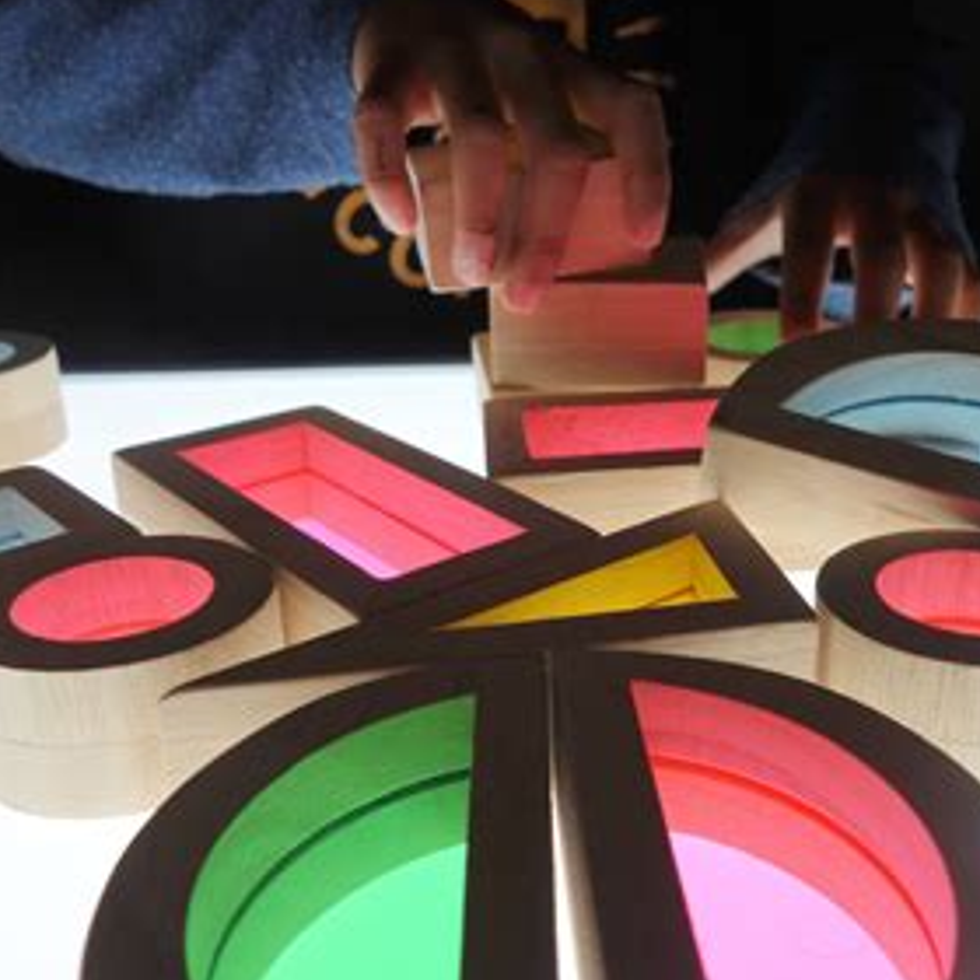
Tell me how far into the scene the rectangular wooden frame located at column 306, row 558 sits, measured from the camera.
It's 460mm away.

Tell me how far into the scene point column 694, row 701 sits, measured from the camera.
It's 384mm away.

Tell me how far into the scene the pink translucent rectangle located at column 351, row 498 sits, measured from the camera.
It's 515mm away.

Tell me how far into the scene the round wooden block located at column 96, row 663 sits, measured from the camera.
It's 415mm away.

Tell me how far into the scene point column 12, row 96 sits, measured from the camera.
It's 602mm away.

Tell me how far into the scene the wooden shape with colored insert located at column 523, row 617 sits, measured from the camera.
It's 438mm away.

